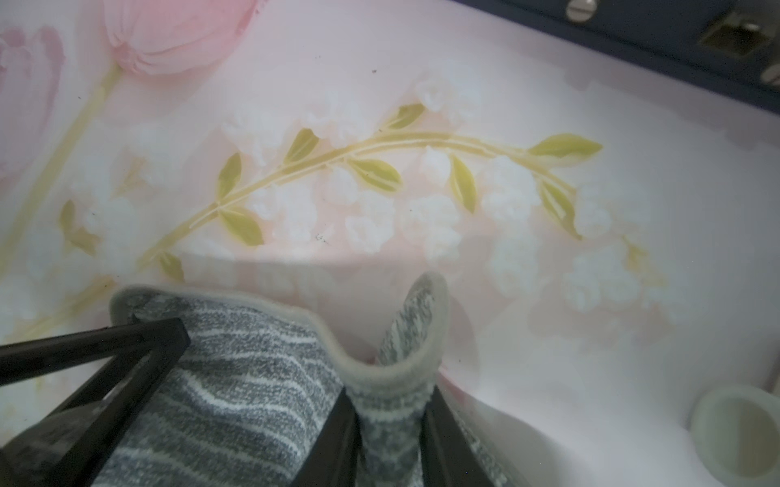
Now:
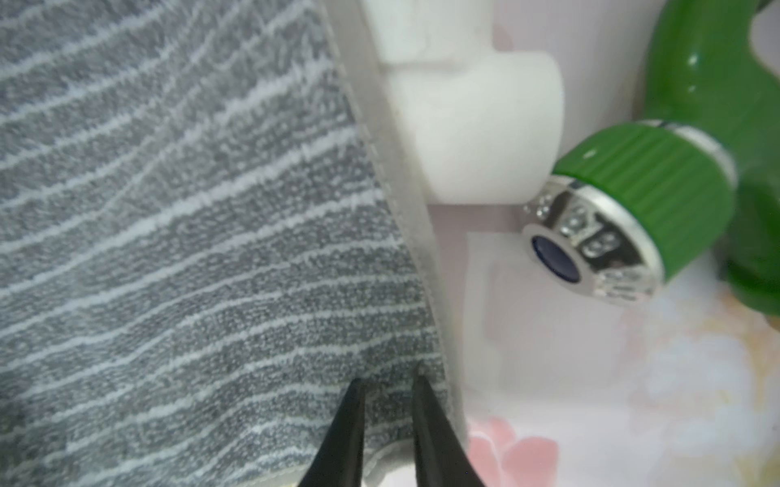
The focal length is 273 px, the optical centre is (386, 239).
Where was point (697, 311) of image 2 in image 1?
out of view
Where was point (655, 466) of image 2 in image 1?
out of view
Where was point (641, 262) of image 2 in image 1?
out of view
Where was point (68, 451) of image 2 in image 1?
out of view
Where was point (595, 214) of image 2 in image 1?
out of view
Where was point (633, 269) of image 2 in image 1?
out of view
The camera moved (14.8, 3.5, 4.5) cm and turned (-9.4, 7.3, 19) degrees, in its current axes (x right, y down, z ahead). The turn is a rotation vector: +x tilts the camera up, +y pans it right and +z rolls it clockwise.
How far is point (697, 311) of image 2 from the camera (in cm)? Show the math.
In image 1: out of view, so can't triangulate
Estimated depth ≈ 10.1 cm
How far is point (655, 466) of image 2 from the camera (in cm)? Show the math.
In image 1: out of view, so can't triangulate
Estimated depth ≈ 11.1 cm
